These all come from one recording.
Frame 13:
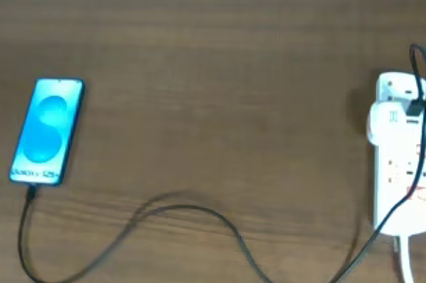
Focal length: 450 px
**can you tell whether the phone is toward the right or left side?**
Left

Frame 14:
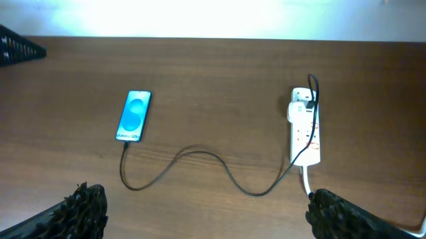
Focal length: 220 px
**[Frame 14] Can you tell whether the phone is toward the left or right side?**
Left

